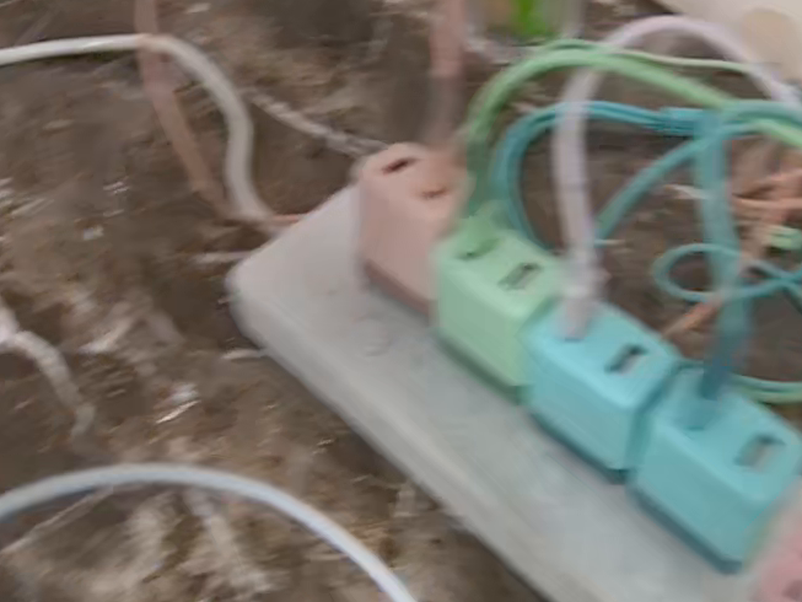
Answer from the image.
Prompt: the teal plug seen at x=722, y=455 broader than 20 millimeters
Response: Yep.

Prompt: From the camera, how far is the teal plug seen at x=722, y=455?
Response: Roughly 219 millimeters.

